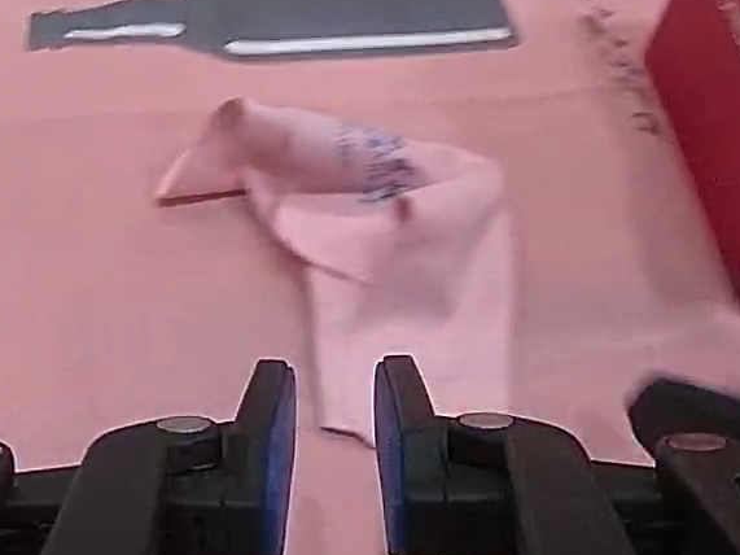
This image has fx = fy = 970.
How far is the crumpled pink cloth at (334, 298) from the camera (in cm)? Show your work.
Actual span ≈ 8.5 cm
Endpoints: (317, 423), (358, 125)
Span in the image = √((358 - 317)² + (423 - 125)²) = 301 px
Distance from the camera = focal length · actual span / span in the image = 970 · 8.5 / 301 = 27.4 cm
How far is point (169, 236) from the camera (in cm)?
28.0
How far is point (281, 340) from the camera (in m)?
0.264
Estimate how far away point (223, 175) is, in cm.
28.5
